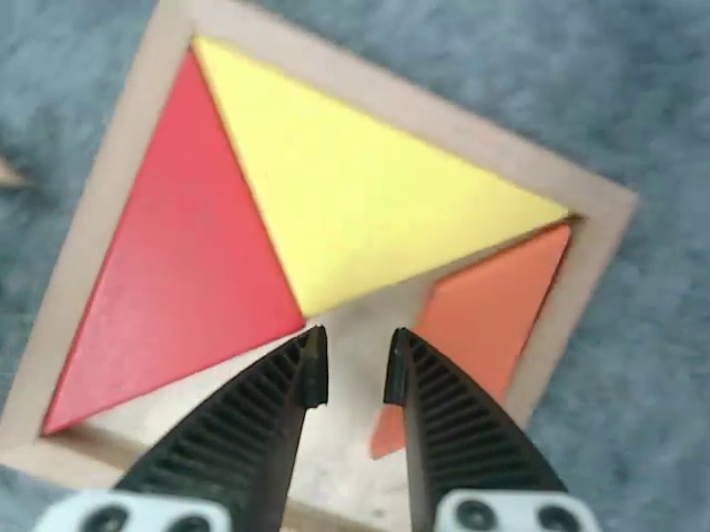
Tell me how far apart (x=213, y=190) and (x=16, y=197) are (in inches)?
2.11

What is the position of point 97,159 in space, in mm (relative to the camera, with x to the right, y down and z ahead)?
(-67, -27, 134)

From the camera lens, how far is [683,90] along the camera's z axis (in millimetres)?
135

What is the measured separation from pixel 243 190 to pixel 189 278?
0.094ft

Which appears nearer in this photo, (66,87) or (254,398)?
(254,398)

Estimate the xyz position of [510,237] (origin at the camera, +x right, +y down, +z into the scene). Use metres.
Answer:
(0.044, -0.006, 0.136)

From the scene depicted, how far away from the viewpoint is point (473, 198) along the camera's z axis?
0.135m

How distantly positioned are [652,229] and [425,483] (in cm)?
10.2

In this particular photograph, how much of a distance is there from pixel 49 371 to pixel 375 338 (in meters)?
0.091

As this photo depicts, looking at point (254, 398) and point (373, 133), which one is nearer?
point (254, 398)

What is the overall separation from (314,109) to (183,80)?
3.4cm

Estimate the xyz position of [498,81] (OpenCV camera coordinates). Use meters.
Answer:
(0.039, -0.047, 0.133)

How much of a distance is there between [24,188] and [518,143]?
13.2 cm

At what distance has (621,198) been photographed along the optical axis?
135 mm

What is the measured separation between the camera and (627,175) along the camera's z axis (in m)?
0.137

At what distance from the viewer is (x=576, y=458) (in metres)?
0.148

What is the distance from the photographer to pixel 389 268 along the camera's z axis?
0.451ft

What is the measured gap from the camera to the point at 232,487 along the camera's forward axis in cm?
8.0

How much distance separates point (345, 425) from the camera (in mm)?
145

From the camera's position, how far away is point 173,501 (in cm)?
7.4

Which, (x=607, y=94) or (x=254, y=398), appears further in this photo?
(x=607, y=94)
